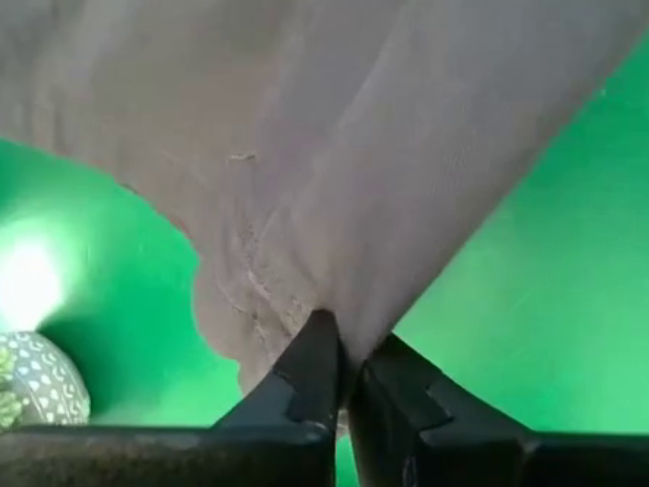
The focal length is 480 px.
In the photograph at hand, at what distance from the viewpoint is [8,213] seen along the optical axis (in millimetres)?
277

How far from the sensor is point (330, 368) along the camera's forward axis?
7.5 cm

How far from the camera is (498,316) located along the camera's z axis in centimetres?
17.7

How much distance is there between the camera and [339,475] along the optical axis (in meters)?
0.222

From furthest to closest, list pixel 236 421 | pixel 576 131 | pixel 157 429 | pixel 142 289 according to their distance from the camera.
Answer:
1. pixel 142 289
2. pixel 576 131
3. pixel 236 421
4. pixel 157 429

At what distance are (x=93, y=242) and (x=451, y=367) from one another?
7.76 inches

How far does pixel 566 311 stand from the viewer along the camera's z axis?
0.168m

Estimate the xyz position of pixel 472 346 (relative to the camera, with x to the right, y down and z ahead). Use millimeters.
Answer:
(55, 39, 184)

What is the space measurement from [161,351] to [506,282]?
0.590 feet

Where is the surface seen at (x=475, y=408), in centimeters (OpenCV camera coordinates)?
(2.0, 2.2, 6.4)

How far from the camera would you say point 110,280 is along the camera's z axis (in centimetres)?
25.7

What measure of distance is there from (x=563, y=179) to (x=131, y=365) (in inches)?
9.38

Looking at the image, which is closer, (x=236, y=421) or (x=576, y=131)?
(x=236, y=421)

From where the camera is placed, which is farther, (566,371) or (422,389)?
(566,371)

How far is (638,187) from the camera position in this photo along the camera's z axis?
0.147 metres

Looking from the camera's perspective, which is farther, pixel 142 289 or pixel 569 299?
pixel 142 289

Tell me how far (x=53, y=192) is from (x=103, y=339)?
3.55 inches

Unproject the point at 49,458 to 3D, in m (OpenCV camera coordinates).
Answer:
(-0.021, 0.016, 0.033)

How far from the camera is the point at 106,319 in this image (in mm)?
265

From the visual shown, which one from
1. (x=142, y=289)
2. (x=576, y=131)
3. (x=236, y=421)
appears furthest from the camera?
(x=142, y=289)

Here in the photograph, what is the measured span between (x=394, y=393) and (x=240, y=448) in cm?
3.8

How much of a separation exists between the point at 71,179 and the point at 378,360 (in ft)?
0.752

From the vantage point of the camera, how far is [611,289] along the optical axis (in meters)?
0.159
